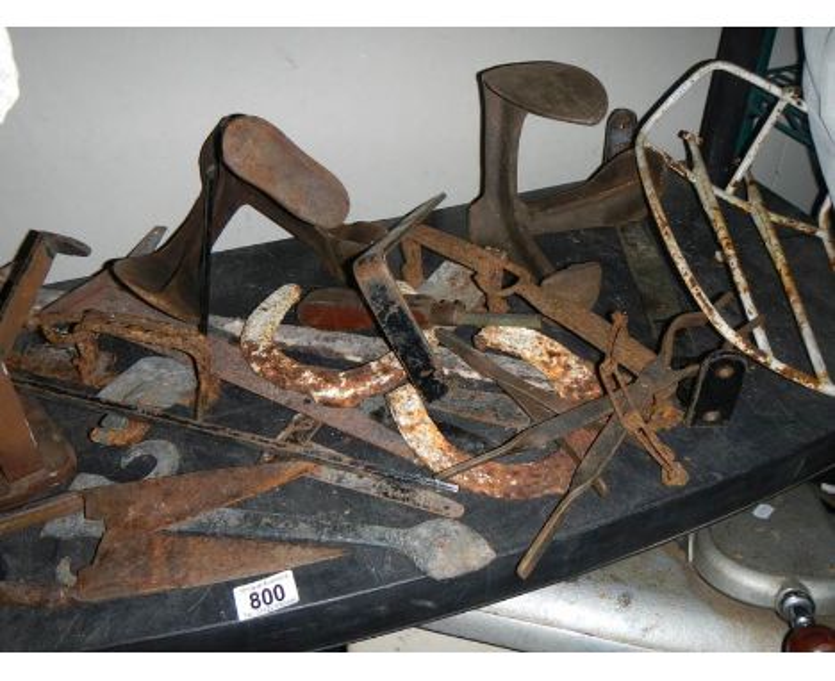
> What would the white tag at <264, 596> measure tip to tip?
1: 2.1 cm
2: 1.0 cm
3: 4.6 cm
4: 0.4 cm
3: 4.6 cm
> The rusty metal tool at <225, 434>: how long?
1: 11.7 cm
2: 16.9 cm
3: 35.4 cm
4: 24.5 cm
3: 35.4 cm
> Give me the direct distance from the rusty metal tool at <225, 434> to the metal tool with pointed tip at <416, 541>.
1: 26.3 cm
2: 17.7 cm
2: 17.7 cm
> What depth does the camera see the white tag at <264, 596> at?
1: 82.2 cm
2: 25.6 cm
3: 14.3 cm
4: 45.9 cm
1: 82.2 cm
